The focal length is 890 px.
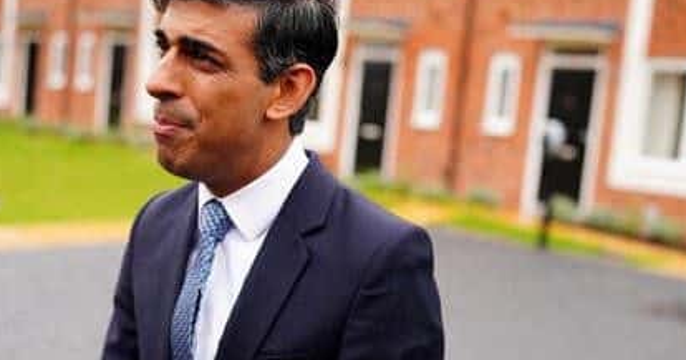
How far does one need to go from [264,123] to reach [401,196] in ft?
45.8

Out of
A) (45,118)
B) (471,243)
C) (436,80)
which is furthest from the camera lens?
(45,118)

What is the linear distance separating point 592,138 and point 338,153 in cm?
576

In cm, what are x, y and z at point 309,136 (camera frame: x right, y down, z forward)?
(-72, -91, 1907)

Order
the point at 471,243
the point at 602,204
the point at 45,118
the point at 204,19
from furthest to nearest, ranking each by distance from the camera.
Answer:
the point at 45,118 > the point at 602,204 > the point at 471,243 > the point at 204,19

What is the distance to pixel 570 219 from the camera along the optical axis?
14.1 m

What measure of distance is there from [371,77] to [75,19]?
11.5 m

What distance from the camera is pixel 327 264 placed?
5.80 feet

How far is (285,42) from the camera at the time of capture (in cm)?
178

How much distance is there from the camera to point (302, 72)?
1.82 meters

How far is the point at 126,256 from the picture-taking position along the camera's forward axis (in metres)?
2.17

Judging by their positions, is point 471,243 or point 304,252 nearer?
point 304,252

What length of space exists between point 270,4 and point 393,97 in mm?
15882

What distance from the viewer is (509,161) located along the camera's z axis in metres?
15.4

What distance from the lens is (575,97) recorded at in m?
14.9

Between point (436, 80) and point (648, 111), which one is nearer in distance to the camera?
point (648, 111)

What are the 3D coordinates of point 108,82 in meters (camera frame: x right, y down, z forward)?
(-6.47, -2.69, 24.83)

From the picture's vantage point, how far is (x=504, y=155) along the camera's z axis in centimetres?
1553

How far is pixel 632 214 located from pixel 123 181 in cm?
865

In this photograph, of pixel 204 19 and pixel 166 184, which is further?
pixel 166 184

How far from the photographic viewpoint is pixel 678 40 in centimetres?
1346

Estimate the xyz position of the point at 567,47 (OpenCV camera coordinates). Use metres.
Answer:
(3.75, -2.21, 14.96)

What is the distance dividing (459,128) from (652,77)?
3.57 meters
